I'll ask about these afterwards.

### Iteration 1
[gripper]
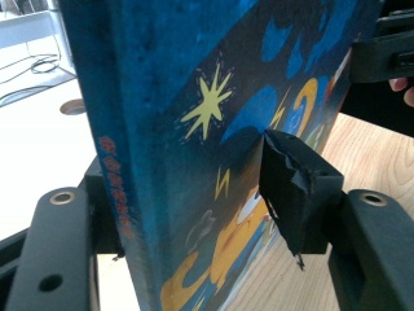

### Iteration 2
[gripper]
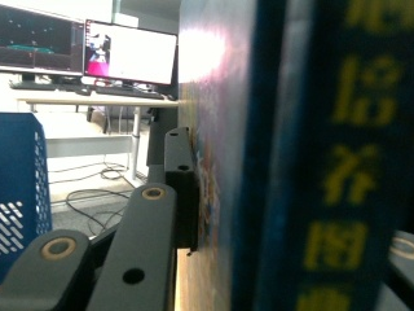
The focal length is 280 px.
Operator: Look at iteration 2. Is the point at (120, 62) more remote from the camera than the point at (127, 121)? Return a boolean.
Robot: false
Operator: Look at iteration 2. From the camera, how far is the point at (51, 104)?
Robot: 1302 mm
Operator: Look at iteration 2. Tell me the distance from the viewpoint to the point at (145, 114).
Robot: 2120 mm
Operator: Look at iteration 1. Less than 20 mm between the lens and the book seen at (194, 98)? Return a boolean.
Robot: false
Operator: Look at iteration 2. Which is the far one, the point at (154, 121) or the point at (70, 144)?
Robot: the point at (154, 121)
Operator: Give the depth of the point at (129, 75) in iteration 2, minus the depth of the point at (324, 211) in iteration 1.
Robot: 1775 mm
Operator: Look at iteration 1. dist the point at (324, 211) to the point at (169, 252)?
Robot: 44 mm
